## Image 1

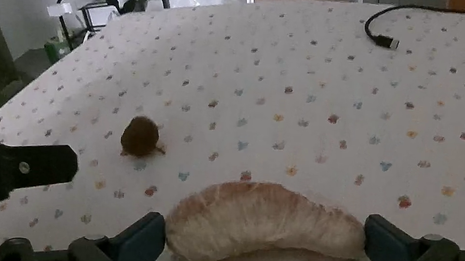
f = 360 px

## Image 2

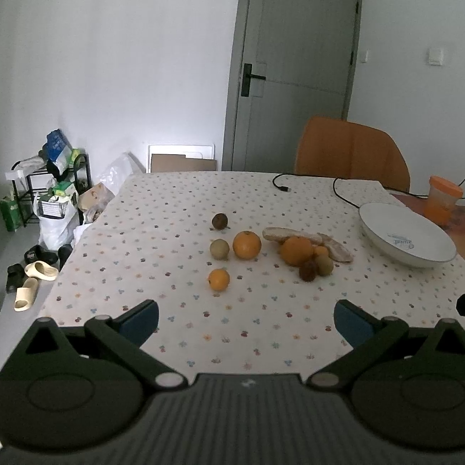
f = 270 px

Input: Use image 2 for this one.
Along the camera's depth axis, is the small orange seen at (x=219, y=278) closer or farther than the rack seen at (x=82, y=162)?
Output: Closer
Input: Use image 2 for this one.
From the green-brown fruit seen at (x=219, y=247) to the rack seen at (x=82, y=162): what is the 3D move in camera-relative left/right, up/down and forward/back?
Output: Left by 1109 mm; up by 544 mm; forward by 1184 mm
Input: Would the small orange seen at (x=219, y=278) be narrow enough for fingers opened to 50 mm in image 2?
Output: Yes
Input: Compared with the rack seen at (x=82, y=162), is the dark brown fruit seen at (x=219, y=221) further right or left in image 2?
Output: Right
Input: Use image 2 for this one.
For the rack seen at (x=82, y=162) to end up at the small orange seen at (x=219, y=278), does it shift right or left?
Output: Right
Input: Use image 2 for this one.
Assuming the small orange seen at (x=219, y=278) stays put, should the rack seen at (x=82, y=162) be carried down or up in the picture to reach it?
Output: Down
